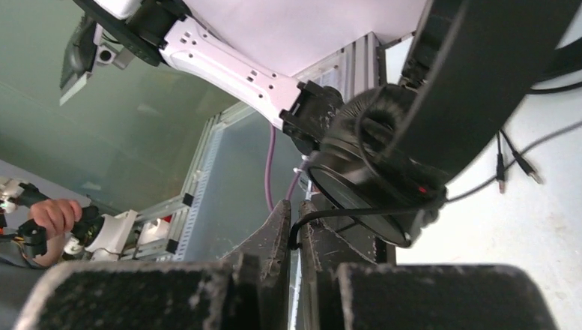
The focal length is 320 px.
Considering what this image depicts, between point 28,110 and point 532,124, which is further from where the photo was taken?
point 28,110

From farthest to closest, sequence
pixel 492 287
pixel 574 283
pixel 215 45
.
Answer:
pixel 215 45 > pixel 574 283 > pixel 492 287

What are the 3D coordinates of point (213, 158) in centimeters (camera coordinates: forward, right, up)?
(85.8, -20.4, 1.7)

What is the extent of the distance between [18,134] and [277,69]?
4.571 ft

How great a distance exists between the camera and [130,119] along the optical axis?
57.26 inches

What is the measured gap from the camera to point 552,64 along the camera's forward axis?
0.345 meters

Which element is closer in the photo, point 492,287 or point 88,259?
point 492,287

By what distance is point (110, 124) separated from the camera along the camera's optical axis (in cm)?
146.3

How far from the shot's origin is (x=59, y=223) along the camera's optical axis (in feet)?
2.644

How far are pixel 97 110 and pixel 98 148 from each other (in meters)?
0.252

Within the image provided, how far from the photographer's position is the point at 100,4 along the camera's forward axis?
0.397 m

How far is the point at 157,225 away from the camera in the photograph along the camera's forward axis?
2.812 ft

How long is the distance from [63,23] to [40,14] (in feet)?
0.211

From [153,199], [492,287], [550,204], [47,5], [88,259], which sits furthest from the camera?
[153,199]

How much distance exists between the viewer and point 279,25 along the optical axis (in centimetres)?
69.7

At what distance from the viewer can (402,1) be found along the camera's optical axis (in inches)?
24.06

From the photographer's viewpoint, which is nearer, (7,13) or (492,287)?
(492,287)

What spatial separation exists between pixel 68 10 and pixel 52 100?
0.463 meters

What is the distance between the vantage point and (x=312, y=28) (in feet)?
2.262

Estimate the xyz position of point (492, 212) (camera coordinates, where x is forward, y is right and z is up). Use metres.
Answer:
(0.344, 0.219, -0.052)

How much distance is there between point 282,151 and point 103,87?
1028 millimetres

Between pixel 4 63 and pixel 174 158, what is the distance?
2.403 feet

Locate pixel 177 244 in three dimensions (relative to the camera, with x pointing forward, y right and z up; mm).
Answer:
(743, -260, -182)
